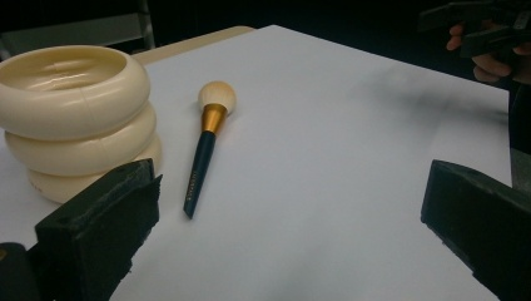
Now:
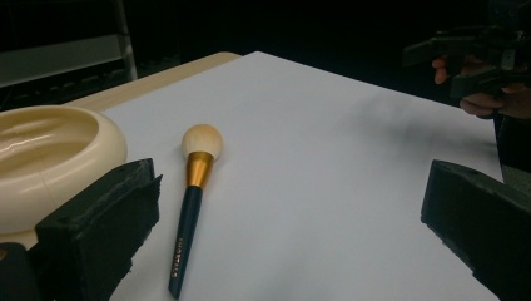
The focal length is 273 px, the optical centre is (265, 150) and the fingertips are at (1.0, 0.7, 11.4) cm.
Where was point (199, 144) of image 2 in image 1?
[214, 97]
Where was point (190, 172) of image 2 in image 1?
[206, 120]
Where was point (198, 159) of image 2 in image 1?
[213, 110]
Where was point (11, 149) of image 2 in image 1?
[52, 84]
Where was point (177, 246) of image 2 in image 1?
[191, 177]
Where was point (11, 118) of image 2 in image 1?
[50, 55]
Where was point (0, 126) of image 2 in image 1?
[44, 61]
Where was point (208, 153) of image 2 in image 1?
[222, 105]
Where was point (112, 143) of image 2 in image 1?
[137, 80]
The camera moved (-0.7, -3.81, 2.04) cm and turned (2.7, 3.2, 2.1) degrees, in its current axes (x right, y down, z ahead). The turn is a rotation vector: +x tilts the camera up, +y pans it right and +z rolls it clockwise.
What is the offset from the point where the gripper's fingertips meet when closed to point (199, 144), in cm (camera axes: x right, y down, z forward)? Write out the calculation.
In image 1: (214, 97)
Lens distortion: small
Without the rotation = (214, 97) rotated by (-2.7, -3.2, -2.1) degrees = (197, 112)
Shift in y = 112 − 144 = -32 px
Pixels from centre = 112 − 150 = -38 px
Depth = (focal length × move down − pixels from centre × move ahead) ÷ shift = (273 × (-3.81) − (-38) × 2.04) ÷ (-32) = (-1040.13 − (-77.52)) ÷ (-32) = -962.61 ÷ (-32) = 30.1 cm
Right of the camera = (x − centre x) × depth ÷ focal length = (199 − 265) × 30.1 ÷ 273 = -7.3 cm
Down from the camera = (y − centre y) × depth ÷ focal length = (144 − 150) × 30.1 ÷ 273 = -0.7 cm
From the fingertips = (right, down, depth) − fingertips = (-7.3, -0.7, 30.1) − (1.0, 0.7, 11.4) = (-8.3, -1.4, 18.7) cm
Between the fingers? no
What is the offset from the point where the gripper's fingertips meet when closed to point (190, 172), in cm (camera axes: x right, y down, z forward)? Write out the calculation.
In image 1: (206, 120)
Lens distortion: small
Without the rotation = (206, 120) rotated by (-2.7, -3.2, -2.1) degrees = (189, 135)
Shift in y = 135 − 172 = -37 px
Pixels from centre = 135 − 150 = -15 px
Depth = (focal length × move down − pixels from centre × move ahead) ÷ shift = (273 × (-3.81) − (-15) × 2.04) ÷ (-37) = (-1040.13 − (-30.6)) ÷ (-37) = -1009.53 ÷ (-37) = 27.3 cm
Right of the camera = (x − centre x) × depth ÷ focal length = (190 − 265) × 27.3 ÷ 273 = -7.5 cm
Down from the camera = (y − centre y) × depth ÷ focal length = (172 − 150) × 27.3 ÷ 273 = 2.2 cm
From the fingertips = (right, down, depth) − fingertips = (-7.5, 2.2, 27.3) − (1.0, 0.7, 11.4) = (-8.5, 1.5, 15.9) cm
Between the fingers? no
